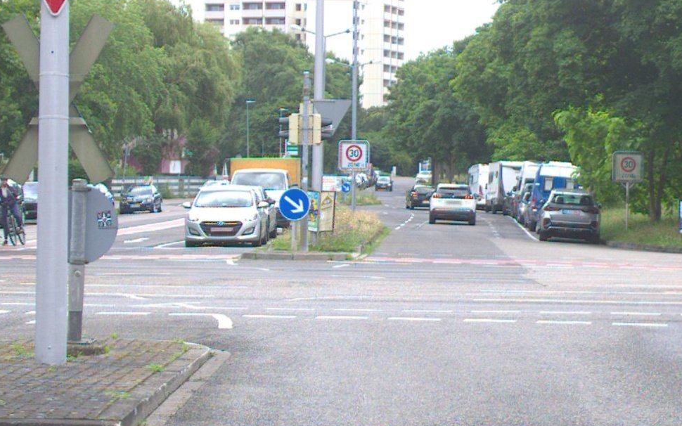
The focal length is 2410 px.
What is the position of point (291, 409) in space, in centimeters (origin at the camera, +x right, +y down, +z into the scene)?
(-31, 125, 1539)

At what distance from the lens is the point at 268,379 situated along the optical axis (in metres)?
17.2

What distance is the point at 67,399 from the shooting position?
1496 centimetres

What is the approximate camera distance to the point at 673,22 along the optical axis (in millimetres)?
65356

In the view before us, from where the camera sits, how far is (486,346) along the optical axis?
19679mm

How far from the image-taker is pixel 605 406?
15.6m

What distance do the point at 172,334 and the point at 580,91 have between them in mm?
48764

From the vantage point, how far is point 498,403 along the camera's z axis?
1575cm

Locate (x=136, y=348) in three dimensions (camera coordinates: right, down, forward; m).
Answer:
(-1.61, 1.06, 18.93)

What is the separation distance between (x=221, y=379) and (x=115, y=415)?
305 cm

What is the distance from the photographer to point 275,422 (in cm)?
1478

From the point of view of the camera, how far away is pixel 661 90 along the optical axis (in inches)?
2654

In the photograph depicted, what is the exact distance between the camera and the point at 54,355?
18.1m

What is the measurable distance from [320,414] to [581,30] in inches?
2085

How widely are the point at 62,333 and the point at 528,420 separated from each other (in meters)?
6.78

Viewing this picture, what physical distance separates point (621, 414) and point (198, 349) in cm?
469

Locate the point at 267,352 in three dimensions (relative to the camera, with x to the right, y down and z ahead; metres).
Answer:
(-0.58, 1.09, 19.00)

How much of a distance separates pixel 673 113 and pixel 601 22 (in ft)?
13.2
